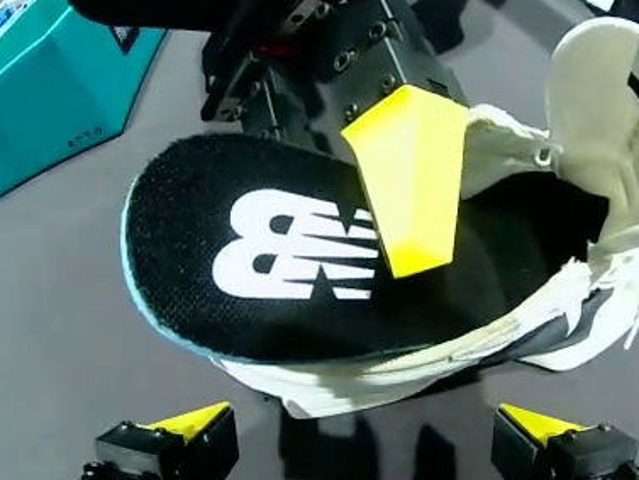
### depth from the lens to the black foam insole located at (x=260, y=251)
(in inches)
2.9

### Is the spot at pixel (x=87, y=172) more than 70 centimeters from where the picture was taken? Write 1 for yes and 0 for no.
0

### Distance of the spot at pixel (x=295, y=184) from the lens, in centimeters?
8.3

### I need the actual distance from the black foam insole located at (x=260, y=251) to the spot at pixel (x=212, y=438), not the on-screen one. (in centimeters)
5.7

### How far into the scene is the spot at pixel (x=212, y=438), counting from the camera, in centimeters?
8.7

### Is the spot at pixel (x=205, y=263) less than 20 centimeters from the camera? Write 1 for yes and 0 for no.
1

